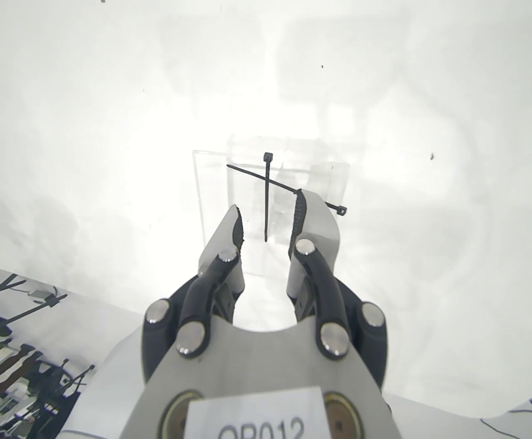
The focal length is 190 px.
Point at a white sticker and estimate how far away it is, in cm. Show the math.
Position in the image: (294, 413)
Opposite edges: (187, 413), (325, 413)
Apparent span = 325 - 187 = 138 px
True span ≈ 3.4 cm
Depth = focal length · true span / apparent span = 190 · 3.4 / 138 = 4.7 cm
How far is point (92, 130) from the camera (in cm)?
17.0
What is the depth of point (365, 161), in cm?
13.4
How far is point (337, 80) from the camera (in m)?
0.117
